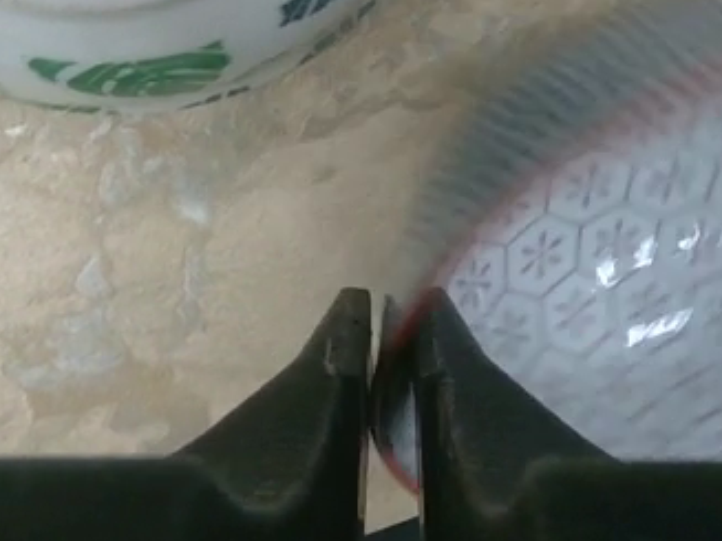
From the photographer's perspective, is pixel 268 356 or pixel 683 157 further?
pixel 268 356

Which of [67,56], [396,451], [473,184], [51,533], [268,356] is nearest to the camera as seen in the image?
[51,533]

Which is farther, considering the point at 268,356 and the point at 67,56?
the point at 268,356

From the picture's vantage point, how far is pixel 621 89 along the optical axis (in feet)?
0.51

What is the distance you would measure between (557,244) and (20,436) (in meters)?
0.12

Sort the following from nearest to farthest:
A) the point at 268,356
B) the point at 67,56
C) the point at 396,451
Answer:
the point at 67,56 → the point at 396,451 → the point at 268,356

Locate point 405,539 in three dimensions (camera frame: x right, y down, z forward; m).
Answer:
(0.012, 0.073, 0.240)

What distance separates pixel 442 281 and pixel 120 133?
0.212 feet

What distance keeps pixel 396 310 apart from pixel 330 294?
15 millimetres

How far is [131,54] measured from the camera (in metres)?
0.11

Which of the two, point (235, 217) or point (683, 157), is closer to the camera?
point (683, 157)

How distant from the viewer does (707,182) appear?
6.13 inches

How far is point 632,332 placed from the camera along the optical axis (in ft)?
0.54

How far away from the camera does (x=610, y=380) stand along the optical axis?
16.5 centimetres

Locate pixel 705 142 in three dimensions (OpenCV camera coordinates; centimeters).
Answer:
(6.2, -2.3, 15.3)

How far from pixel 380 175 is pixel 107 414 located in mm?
81

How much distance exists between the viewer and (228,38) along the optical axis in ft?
0.36

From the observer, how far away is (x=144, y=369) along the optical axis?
7.51 inches

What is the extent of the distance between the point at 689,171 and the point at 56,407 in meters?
0.14

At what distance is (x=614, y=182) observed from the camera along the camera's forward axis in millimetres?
153

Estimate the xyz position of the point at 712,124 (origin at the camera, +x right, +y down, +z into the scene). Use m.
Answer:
(0.063, -0.026, 0.152)

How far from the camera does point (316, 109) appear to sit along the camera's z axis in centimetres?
16.4

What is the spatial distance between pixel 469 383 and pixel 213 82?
0.05 meters
